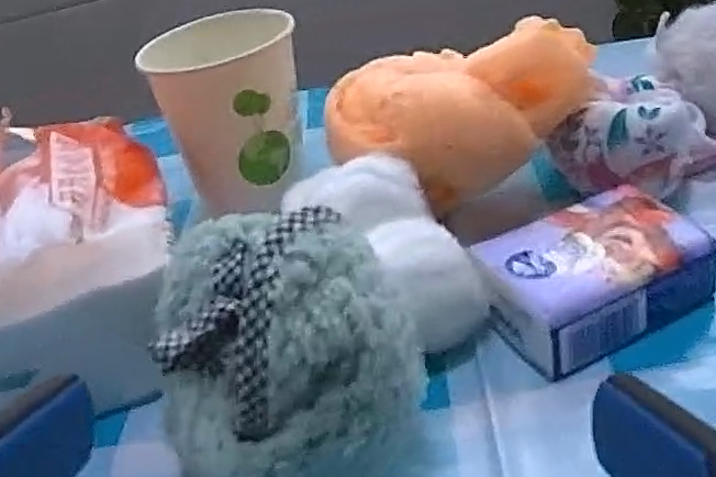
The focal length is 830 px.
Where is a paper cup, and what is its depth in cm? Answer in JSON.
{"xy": [226, 104], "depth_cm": 33.2}
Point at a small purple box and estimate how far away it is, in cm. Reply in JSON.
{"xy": [597, 280], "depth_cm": 24.2}
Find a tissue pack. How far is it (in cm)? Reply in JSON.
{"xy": [45, 247], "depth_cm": 24.3}
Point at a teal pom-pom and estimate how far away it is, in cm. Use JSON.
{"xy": [291, 366], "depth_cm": 18.0}
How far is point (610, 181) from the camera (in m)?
0.303
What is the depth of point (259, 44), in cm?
36.4
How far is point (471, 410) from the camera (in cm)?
24.0
